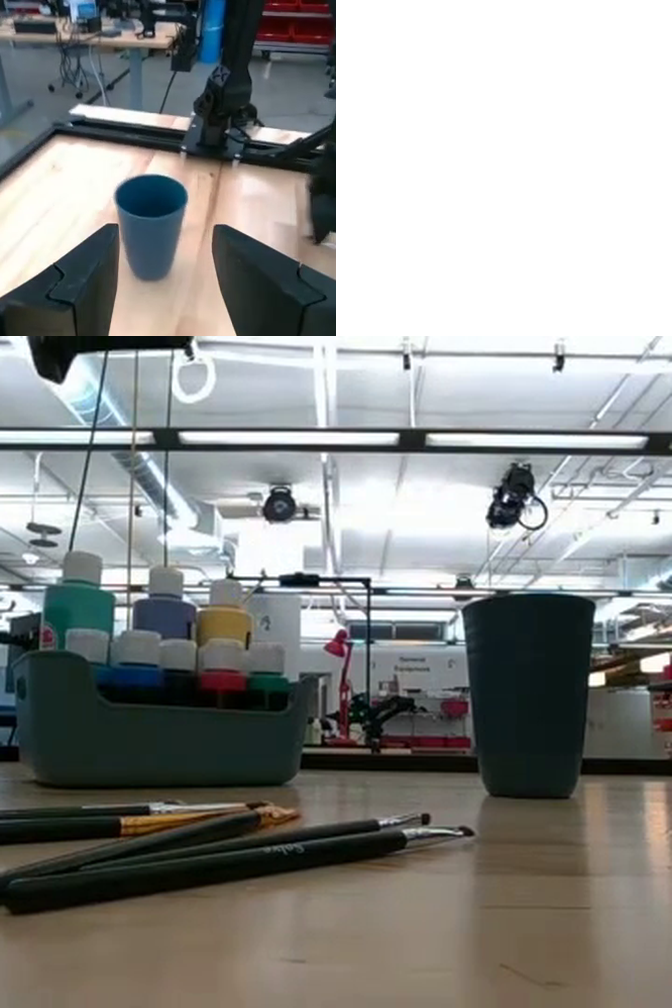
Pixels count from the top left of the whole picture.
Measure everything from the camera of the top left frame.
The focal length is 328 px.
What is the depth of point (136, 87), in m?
2.637
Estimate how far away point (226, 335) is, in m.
0.378
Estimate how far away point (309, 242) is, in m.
0.500
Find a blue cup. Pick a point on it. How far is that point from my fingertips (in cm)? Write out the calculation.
Where the fingertips would meet: at (168, 241), depth ≈ 11.0 cm
Blue cup: at (150, 224), depth ≈ 36.1 cm
Forward = object depth − fingertip depth = 36.1 − 11.0 = 25.1 cm
Right of the fingertips ≈ 0.4 cm
Down from the fingertips ≈ 2.5 cm
Total distance = √(forward² + right² + down²) = √(25.1² + 0.4² + 2.5²) = 25.2 cm
